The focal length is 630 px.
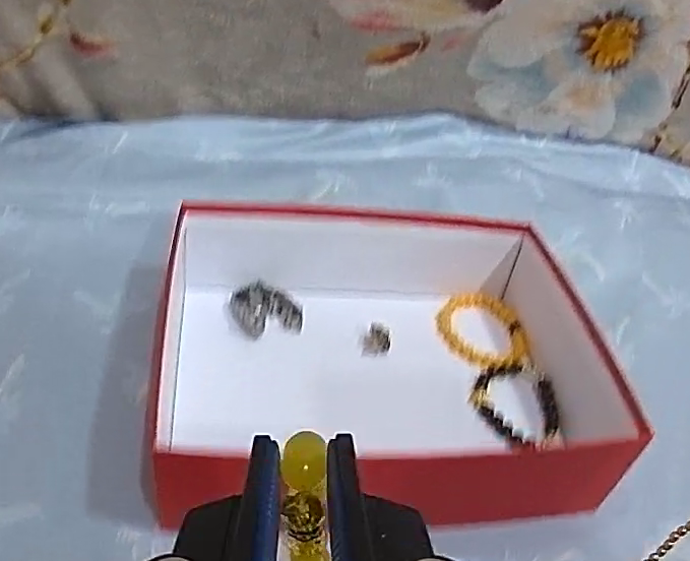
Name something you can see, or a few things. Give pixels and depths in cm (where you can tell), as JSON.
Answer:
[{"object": "small ring", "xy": [377, 338]}, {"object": "yellow bead bracelet", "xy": [306, 545]}, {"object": "dark bracelet", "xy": [515, 408]}, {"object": "red box", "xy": [488, 486], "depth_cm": 26.6}, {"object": "orange bracelet", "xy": [479, 324]}]

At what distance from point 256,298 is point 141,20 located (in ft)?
0.871

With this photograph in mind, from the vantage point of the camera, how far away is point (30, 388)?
1.021 ft

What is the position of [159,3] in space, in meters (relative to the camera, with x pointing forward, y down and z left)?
(0.460, -0.227, 0.149)

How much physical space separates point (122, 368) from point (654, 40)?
532 millimetres

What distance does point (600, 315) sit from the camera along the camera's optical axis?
44.0 centimetres

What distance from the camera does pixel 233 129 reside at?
0.534 m

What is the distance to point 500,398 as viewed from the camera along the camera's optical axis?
1.205ft

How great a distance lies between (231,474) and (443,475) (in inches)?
3.51

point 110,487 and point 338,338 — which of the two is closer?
point 110,487

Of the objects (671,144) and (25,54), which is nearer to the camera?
(25,54)

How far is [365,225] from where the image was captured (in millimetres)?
394

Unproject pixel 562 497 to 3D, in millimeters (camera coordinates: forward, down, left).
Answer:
(287, 108, -110)

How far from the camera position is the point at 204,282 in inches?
15.83

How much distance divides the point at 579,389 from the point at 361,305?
15.5cm

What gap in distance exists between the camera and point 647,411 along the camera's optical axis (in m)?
0.376

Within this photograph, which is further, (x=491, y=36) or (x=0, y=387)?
(x=491, y=36)

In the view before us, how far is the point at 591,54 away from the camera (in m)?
0.524
